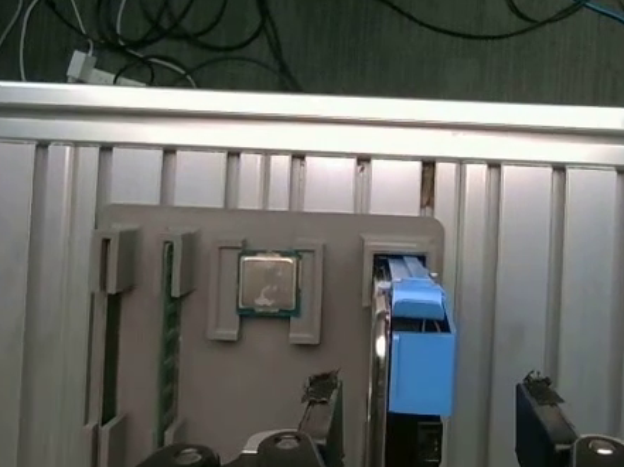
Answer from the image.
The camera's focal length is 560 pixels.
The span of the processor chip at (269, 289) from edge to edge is 3.3 cm.
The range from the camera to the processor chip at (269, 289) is 32.0 cm.
